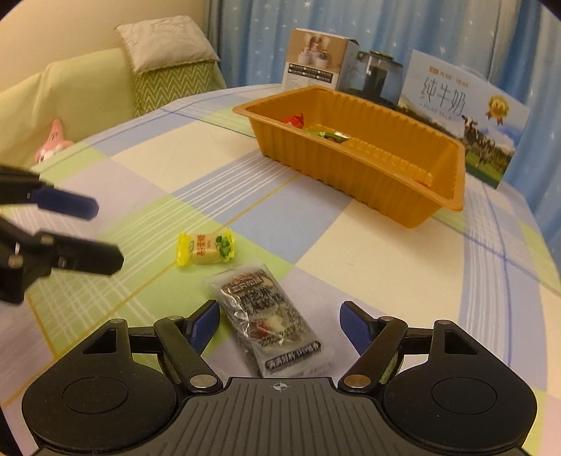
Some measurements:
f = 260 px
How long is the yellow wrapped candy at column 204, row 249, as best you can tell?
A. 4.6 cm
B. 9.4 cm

A.

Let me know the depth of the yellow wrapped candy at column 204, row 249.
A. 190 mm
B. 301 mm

A.

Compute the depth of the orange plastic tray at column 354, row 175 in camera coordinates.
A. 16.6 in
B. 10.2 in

B.

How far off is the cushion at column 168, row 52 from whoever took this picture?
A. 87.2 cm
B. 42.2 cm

A.

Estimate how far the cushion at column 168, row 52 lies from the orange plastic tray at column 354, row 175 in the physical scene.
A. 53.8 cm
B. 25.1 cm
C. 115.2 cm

C.

